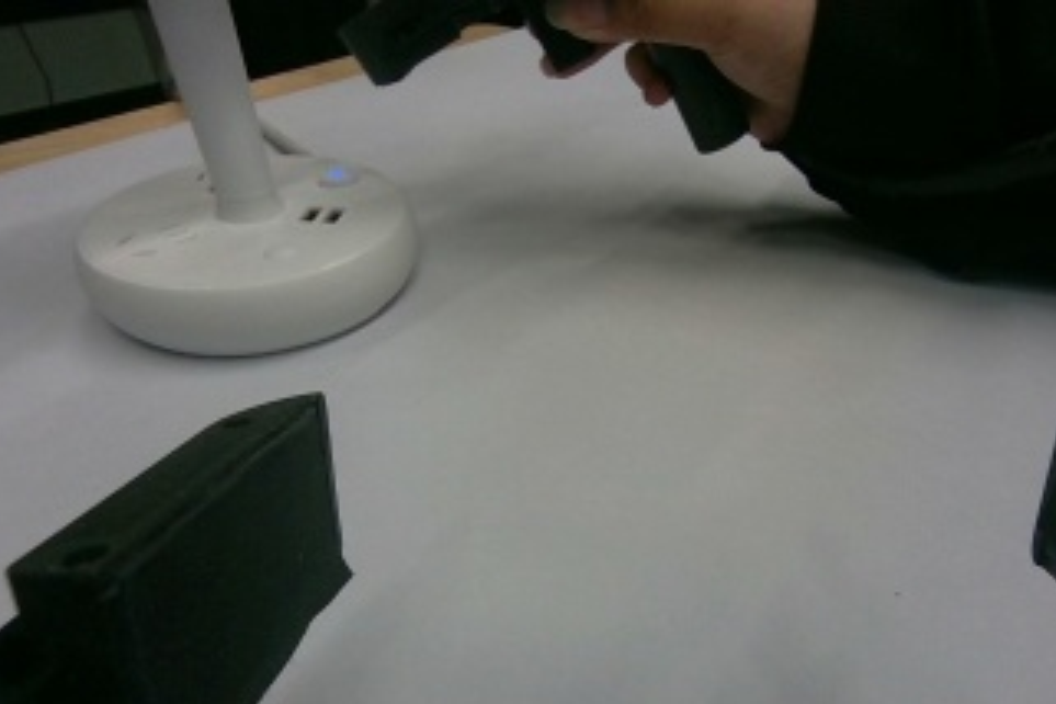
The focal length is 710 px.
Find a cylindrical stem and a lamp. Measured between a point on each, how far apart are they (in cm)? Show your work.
Cylindrical stem: at (228, 136), depth ≈ 24.2 cm
Lamp: at (248, 254), depth ≈ 24.3 cm
Difference across the image ≈ 4.1 cm
Depth difference = 24.3 - 24.2 = 0.1 cm
Straight-line distance = √(difference across the image² + depth difference²) = √(4.1² + 0.1²) = 4.1 cm
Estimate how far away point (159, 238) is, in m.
0.25
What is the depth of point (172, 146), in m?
0.39
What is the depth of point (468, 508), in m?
0.20
